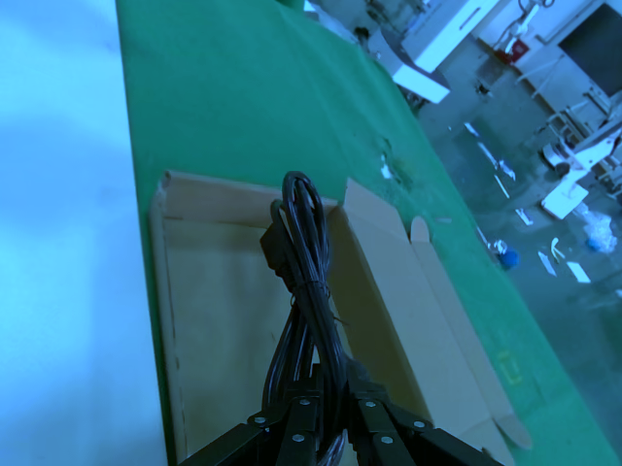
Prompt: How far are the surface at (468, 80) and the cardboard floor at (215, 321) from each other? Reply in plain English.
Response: The segment joining the surface at (468, 80) and the cardboard floor at (215, 321) has a length of 5.35m.

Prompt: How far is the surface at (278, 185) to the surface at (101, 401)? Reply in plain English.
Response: The estimated distance from the surface at (101, 401) to the surface at (278, 185) is 0.27m.

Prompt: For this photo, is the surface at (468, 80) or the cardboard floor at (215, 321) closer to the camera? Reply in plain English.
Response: Weighing the surface at (468, 80) against the cardboard floor at (215, 321) for camera distance, the nearer is the cardboard floor at (215, 321).

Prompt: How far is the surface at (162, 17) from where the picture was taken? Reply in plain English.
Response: The z-distance from the camera to the surface at (162, 17) is 0.48m.

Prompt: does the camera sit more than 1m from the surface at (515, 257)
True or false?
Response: True.

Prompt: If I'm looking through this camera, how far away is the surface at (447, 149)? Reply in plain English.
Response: Judging by eye, the surface at (447, 149) is 2.99m from the camera.

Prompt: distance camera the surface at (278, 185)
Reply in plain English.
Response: From the lens, the surface at (278, 185) is about 0.43m away.

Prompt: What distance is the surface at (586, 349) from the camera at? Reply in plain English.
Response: Measured from the camera, the surface at (586, 349) is 2.43m away.

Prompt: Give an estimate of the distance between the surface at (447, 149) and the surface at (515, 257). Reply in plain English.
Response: The direct distance between the surface at (447, 149) and the surface at (515, 257) works out to 1.06m.

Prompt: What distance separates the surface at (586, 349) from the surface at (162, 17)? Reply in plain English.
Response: Going straight from the surface at (586, 349) to the surface at (162, 17) covers 2.94m.

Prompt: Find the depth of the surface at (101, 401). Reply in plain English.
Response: Measured from the camera, the surface at (101, 401) is 0.22m away.

